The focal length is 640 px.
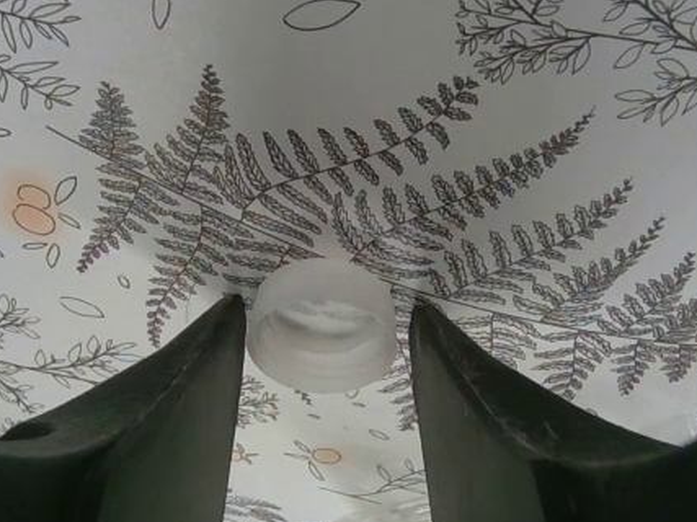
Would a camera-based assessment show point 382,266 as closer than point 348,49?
No

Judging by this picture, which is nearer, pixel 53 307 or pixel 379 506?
pixel 53 307

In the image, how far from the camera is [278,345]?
0.503ft

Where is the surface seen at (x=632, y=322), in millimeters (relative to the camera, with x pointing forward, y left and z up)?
(150, -65, -14)

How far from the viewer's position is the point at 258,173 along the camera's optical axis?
0.125m

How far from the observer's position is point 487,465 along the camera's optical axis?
7.4 centimetres

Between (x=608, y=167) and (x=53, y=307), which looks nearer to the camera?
(x=608, y=167)

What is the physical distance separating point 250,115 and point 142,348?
7.5 cm

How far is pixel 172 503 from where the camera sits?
0.270ft

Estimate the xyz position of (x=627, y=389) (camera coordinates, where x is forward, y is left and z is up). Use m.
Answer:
(0.167, -0.071, -0.033)

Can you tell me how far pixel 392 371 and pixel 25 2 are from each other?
0.374ft

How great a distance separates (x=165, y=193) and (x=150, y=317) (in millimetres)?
38

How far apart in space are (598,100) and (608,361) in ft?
0.241

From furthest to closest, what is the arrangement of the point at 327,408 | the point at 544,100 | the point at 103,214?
the point at 327,408 → the point at 103,214 → the point at 544,100

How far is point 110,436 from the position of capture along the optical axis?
7.0 centimetres

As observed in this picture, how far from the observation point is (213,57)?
109 millimetres

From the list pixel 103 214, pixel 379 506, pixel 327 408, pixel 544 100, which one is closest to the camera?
pixel 544 100

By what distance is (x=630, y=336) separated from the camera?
0.153 meters

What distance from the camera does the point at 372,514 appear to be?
0.704 ft

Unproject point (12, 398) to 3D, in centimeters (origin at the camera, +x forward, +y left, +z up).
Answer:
(17.8, 9.4, -3.9)

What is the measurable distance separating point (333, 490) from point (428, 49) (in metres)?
0.147

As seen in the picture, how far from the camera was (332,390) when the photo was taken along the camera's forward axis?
15.9 centimetres
